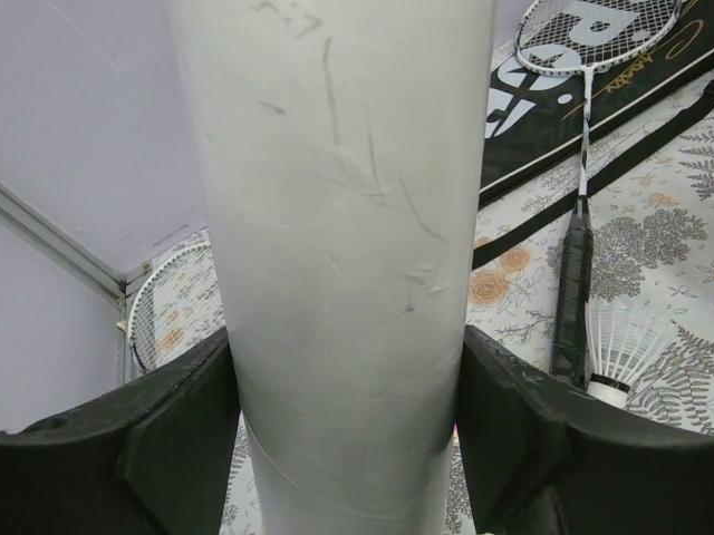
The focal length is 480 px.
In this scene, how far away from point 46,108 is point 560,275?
0.627 meters

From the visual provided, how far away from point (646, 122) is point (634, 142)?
32 mm

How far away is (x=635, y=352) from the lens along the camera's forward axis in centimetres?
33.1

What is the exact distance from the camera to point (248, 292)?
0.096 meters

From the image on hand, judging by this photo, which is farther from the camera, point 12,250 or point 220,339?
point 12,250

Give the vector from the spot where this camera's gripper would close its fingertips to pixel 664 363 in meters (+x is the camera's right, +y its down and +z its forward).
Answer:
(0.231, 0.052, 0.204)

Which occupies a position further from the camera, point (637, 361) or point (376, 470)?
point (637, 361)

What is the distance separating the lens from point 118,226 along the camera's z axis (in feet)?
2.364

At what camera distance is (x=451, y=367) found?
11.3cm

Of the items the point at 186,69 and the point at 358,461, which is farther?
the point at 358,461

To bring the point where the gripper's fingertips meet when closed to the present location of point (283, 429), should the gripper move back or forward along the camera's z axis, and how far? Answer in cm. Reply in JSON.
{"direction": "back", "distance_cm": 3.8}

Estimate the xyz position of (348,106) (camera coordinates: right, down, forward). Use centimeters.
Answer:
(-0.1, -2.5, 7.5)

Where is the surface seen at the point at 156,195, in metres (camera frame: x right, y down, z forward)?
(-0.295, -0.106, 0.709)

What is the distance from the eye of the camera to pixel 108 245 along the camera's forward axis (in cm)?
73.7

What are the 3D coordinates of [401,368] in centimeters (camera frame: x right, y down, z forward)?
(0.9, 2.1, 10.1)

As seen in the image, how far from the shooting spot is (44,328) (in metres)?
0.594

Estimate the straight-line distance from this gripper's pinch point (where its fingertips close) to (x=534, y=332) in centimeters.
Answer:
30.5

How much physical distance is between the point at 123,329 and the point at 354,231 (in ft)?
2.375

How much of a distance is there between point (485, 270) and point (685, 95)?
29.1 cm

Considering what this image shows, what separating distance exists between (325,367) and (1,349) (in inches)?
22.39

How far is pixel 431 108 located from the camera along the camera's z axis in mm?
79

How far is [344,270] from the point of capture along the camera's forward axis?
89 mm

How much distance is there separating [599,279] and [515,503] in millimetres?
378

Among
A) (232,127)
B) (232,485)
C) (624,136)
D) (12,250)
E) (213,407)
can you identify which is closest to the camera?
(232,127)

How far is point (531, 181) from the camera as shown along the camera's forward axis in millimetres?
519

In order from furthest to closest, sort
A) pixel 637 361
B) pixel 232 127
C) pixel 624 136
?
pixel 624 136 > pixel 637 361 > pixel 232 127

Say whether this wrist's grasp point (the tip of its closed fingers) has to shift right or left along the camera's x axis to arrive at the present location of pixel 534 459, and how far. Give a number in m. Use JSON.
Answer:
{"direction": "right", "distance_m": 0.030}
